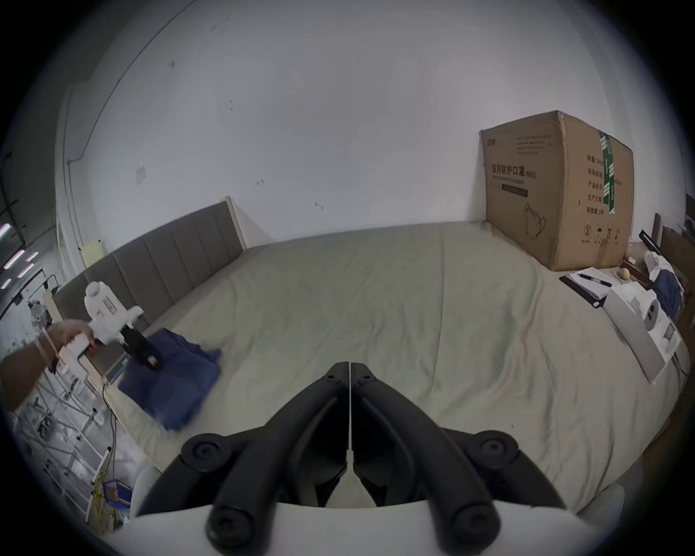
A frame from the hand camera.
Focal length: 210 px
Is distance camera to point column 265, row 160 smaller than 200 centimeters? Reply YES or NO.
YES.
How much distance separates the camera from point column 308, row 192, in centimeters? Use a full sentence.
Point column 308, row 192 sits 106.6 centimeters from the camera.
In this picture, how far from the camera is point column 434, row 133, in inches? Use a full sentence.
The camera sees point column 434, row 133 at a depth of 31.5 inches.
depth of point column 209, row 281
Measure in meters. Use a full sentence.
Along the camera's viewing axis, point column 209, row 281 is 0.876 meters out.
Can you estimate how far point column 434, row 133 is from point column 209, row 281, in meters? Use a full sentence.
The distance separating point column 209, row 281 and point column 434, row 133 is roughly 1.341 meters.
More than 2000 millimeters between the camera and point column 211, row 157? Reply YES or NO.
NO.
